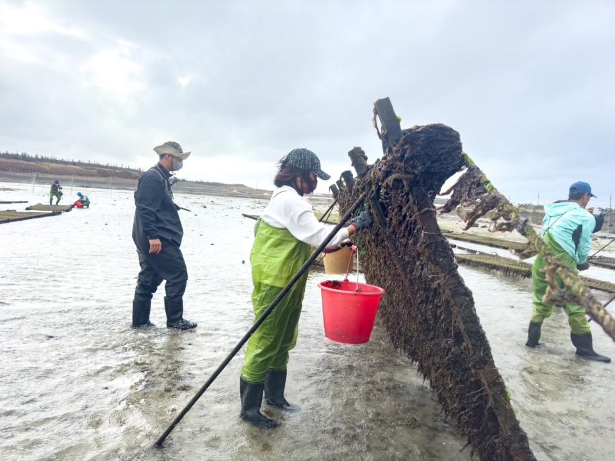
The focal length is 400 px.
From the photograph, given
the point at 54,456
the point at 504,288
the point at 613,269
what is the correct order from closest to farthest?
1. the point at 54,456
2. the point at 504,288
3. the point at 613,269

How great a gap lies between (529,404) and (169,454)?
318 cm

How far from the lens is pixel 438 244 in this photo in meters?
2.63

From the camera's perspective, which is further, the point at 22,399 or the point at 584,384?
the point at 584,384

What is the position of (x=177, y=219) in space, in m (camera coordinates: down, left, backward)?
(-0.14, 1.65, -5.09)

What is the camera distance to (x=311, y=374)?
4.09m

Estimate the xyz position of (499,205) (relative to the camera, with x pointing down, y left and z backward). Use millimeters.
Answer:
(-141, -1067, -2236)

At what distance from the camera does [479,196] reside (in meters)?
2.39

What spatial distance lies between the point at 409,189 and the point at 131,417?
2.65m

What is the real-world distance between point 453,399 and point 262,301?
1536 millimetres

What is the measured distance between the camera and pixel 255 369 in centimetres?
306

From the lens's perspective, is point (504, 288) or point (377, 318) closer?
point (377, 318)

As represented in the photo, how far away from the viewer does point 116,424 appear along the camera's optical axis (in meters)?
2.94

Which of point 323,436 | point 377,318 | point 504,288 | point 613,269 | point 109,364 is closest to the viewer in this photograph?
point 323,436

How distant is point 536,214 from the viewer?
37.0 m

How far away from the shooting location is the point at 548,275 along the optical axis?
1.71 meters

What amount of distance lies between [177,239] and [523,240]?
20.7m

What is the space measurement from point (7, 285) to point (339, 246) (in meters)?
5.69

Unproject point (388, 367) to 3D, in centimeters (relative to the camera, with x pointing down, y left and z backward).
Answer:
(150, -89, -443)

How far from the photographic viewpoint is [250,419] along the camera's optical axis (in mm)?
3074

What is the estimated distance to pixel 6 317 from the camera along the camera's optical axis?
4.73m

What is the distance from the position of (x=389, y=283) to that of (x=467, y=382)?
1781 millimetres

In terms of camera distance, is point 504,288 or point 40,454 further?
point 504,288
